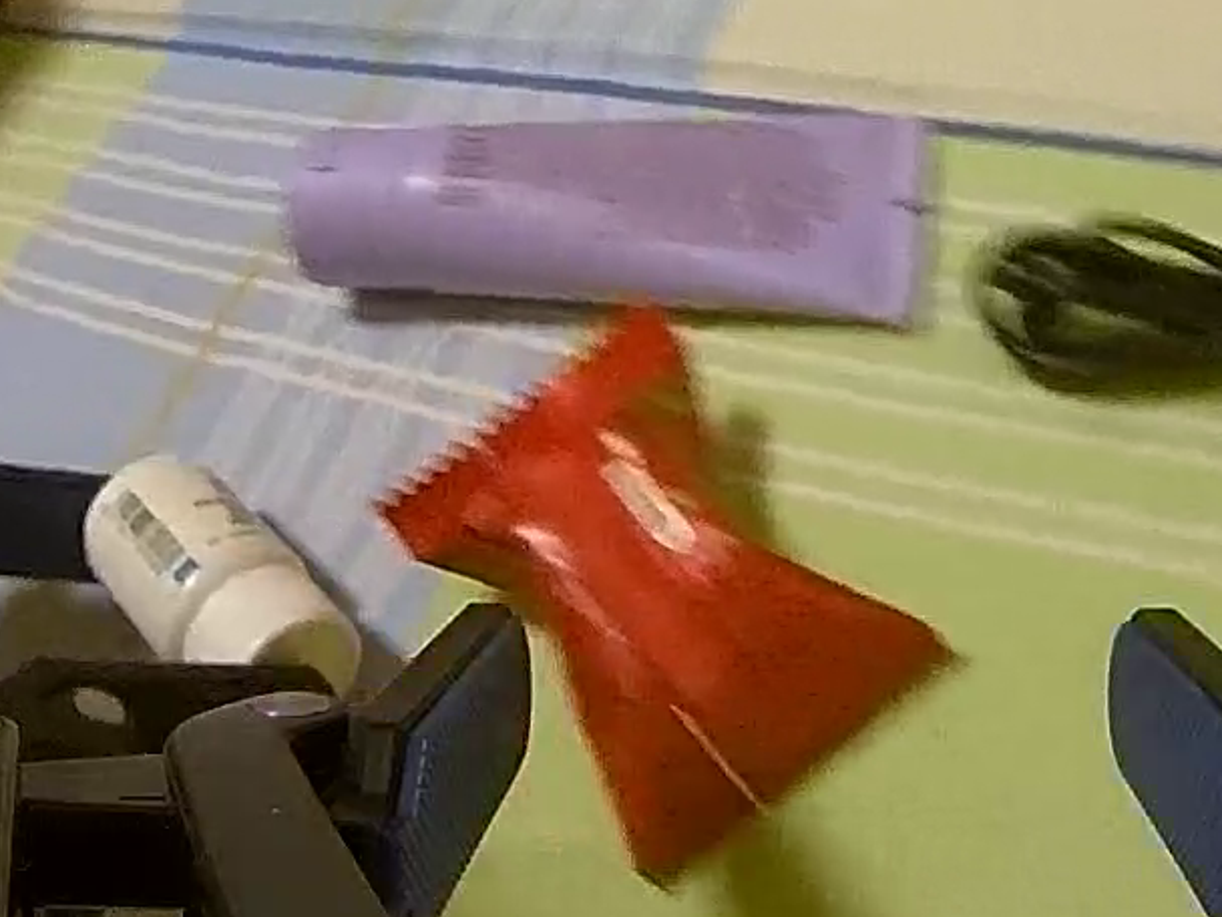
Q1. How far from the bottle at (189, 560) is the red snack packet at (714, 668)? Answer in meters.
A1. about 0.086 meters

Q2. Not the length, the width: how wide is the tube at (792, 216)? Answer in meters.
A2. about 0.031 meters

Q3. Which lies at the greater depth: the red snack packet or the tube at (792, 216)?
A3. the tube

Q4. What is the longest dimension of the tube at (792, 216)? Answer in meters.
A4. about 0.110 meters

